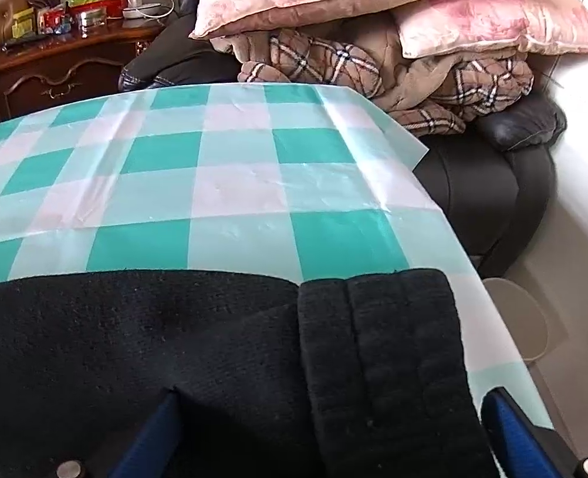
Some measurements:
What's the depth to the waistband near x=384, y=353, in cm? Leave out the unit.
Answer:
11.1
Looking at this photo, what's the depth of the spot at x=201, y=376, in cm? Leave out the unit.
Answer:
11.3
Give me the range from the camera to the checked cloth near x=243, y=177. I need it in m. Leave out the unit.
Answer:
0.240
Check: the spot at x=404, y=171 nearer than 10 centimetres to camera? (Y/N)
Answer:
N.
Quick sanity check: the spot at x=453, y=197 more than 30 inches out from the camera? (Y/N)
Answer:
N.
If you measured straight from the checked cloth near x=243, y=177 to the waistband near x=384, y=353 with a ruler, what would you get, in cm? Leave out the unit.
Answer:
16.3
